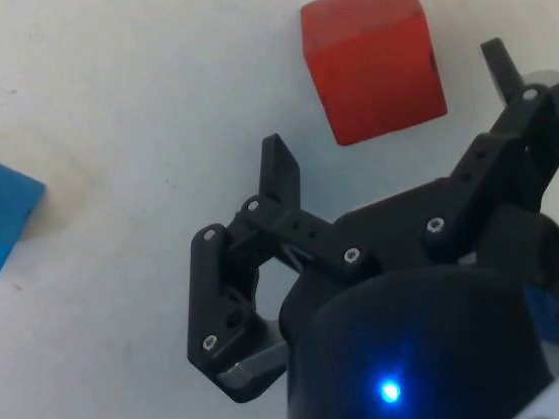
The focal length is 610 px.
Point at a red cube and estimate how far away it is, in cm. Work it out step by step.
Pixel: (374, 55)
Opposite edges: (313, 78), (431, 39)
Apparent size = sqrt((431 - 313)**2 + (78 - 39)**2) = 124 px
Physical size ~ 4.7 cm
Distance = focal length * physical size / apparent size = 610 * 4.7 / 124 = 23.1 cm
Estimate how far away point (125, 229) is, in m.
0.355
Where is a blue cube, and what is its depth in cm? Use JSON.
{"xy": [6, 213], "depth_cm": 30.5}
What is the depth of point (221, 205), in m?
0.347
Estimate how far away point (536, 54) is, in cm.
29.9
